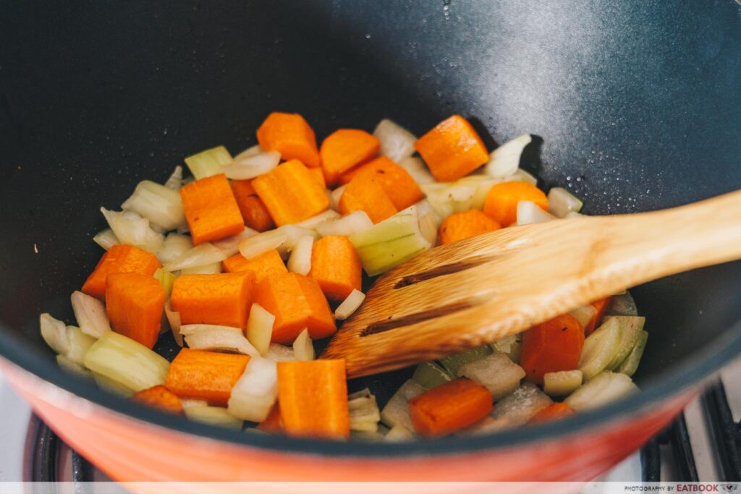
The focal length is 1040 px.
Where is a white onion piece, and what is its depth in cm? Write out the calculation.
Pixel: (217, 338)
Opposite edges: (180, 331), (258, 352)
Size in pixels = √((258 − 180)² + (352 − 331)²) = 81 px
True size ≈ 2.6 cm
Distance from the camera = focal length × true size ÷ size in pixels = 1040 × 2.6 ÷ 81 = 33.4 cm
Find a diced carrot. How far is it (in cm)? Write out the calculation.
Pixel: (389, 181)
Opposite edges: (352, 168), (422, 197)
Size in pixels = √((422 − 352)² + (197 − 168)²) = 76 px
True size ≈ 2.7 cm
Distance from the camera = focal length × true size ÷ size in pixels = 1040 × 2.7 ÷ 76 = 36.9 cm
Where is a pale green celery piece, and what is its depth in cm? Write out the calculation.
Pixel: (126, 362)
Opposite edges: (90, 348), (166, 376)
Size in pixels = √((166 − 90)² + (376 − 348)²) = 81 px
True size ≈ 2.4 cm
Distance from the camera = focal length × true size ÷ size in pixels = 1040 × 2.4 ÷ 81 = 30.8 cm
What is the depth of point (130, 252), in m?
0.35
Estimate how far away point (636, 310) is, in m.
0.34
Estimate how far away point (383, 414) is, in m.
0.32
